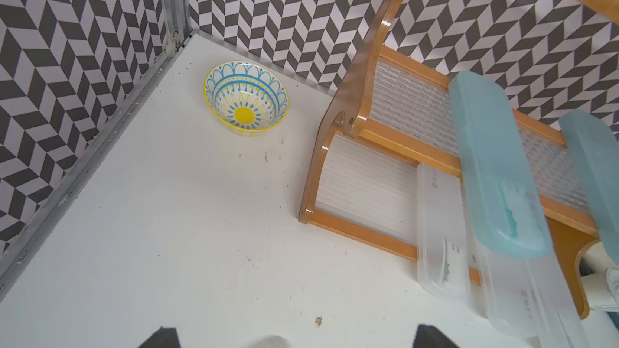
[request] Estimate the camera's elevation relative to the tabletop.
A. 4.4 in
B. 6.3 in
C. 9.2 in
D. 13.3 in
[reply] D.
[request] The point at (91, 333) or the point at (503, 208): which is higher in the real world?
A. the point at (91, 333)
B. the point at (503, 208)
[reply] B.
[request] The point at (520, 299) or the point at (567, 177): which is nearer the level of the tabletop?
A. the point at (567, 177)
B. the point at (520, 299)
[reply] B.
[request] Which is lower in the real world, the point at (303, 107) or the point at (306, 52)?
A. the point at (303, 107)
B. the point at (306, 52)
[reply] A.
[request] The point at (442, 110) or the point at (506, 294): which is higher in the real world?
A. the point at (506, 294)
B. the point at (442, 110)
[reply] B.
